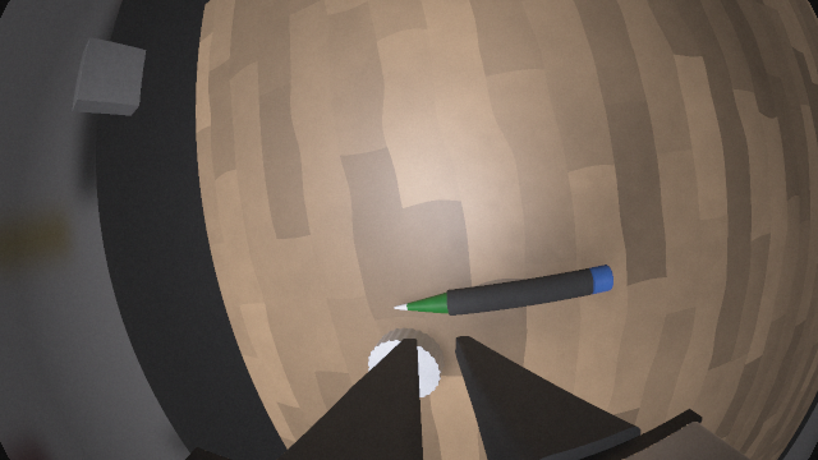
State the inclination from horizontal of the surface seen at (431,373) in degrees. 1
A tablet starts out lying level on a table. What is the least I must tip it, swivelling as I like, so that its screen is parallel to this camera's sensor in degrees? 17
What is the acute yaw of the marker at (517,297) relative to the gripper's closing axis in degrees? 10
